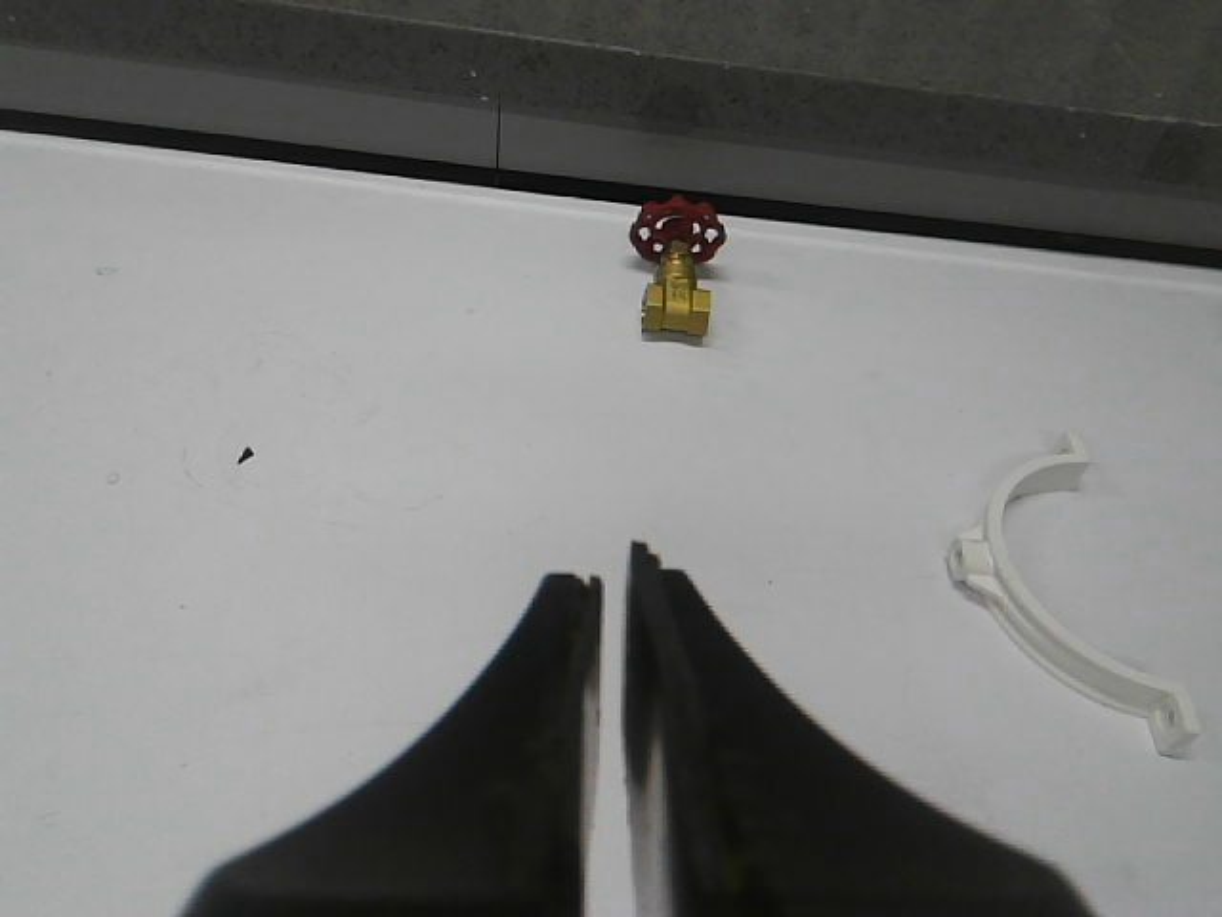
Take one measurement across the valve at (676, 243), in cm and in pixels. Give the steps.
Physical size ≈ 7.1 cm
Edges: (670, 329), (680, 196)
Apparent size = √((680 − 670)² + (329 − 196)²) = 133 px
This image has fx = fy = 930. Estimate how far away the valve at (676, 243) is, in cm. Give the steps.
Distance = focal length × physical size / apparent size = 930 × 7.1 / 133 = 49.6 cm
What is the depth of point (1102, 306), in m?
0.547
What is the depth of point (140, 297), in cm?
46.8
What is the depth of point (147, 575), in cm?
36.0
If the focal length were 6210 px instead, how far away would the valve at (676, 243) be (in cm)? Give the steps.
Distance = focal length × physical size / apparent size = 6210 × 7.1 / 133 = 331.5 cm
